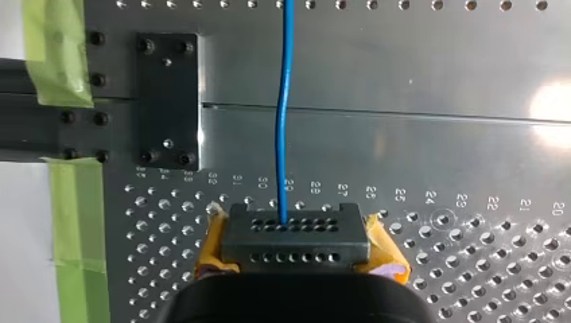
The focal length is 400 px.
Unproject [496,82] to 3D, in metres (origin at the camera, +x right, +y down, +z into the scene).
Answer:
(0.132, -0.057, 0.258)

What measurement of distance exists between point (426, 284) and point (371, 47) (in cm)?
17.2

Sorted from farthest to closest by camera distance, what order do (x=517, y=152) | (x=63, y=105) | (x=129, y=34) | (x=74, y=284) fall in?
(x=74, y=284) → (x=63, y=105) → (x=129, y=34) → (x=517, y=152)

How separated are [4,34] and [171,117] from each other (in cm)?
14.9

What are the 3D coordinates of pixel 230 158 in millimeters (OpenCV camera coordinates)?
(-42, -11, 305)

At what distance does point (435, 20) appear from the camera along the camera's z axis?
258mm

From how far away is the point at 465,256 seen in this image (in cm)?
28.5

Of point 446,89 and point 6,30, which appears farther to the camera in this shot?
point 6,30

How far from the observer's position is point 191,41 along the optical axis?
287mm

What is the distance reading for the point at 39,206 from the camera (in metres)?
0.349

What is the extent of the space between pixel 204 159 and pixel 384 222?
142 millimetres

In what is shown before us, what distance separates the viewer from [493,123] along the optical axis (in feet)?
0.864

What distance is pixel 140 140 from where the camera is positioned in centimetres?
31.3

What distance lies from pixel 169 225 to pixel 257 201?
0.258 ft

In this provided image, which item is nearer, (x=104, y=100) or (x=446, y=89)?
(x=446, y=89)

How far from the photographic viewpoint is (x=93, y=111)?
0.319 m

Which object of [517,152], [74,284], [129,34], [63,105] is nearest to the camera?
[517,152]

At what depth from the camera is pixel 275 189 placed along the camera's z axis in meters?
0.303

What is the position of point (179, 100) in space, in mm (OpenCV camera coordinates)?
(-79, -54, 299)

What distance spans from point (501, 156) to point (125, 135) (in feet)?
0.892

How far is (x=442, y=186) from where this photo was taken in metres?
0.278

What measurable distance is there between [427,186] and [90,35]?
0.270 meters

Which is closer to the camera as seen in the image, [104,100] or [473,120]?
[473,120]
